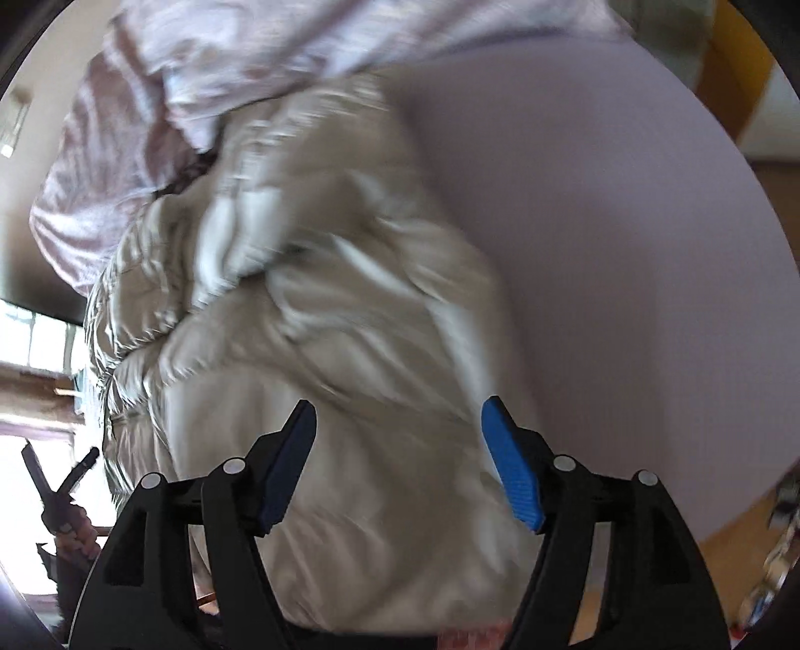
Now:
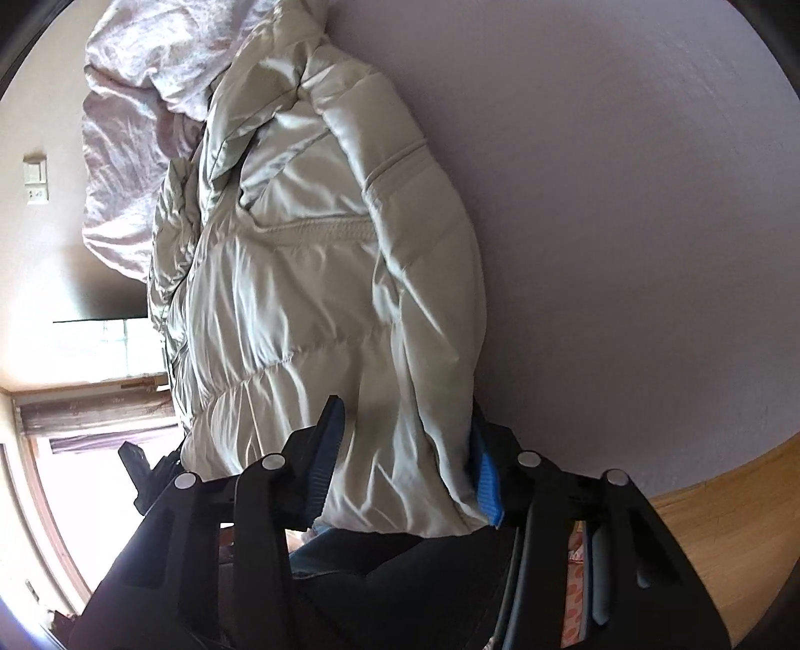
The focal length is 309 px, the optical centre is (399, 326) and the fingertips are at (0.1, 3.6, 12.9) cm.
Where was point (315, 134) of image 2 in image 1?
[412, 312]
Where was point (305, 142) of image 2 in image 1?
[397, 314]
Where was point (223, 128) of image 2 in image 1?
[281, 230]
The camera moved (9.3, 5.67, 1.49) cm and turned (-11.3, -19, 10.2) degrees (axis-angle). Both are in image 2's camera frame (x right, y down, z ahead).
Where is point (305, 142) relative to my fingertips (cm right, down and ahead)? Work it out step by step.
Match in image 1: (397, 314)
Lens distortion: too large to triangulate
Depth by eye ≈ 11.9 cm
Right of the camera ≈ -4.3 cm
Down from the camera ≈ -8.5 cm
From the fingertips = (right, down, depth) - fingertips = (-4.3, -8.5, 11.9) - (0.1, 3.6, 12.9) = (-4.4, -12.1, -1.0) cm
Between the fingers? no
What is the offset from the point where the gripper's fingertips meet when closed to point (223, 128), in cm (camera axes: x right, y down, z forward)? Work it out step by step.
Match in image 1: (281, 230)
Lens distortion: too large to triangulate
Depth by eye ≈ 15.4 cm
Right of the camera ≈ -12.1 cm
Down from the camera ≈ -13.7 cm
From the fingertips = (right, down, depth) - fingertips = (-12.1, -13.7, 15.4) - (0.1, 3.6, 12.9) = (-12.2, -17.3, 2.5) cm
Between the fingers? no
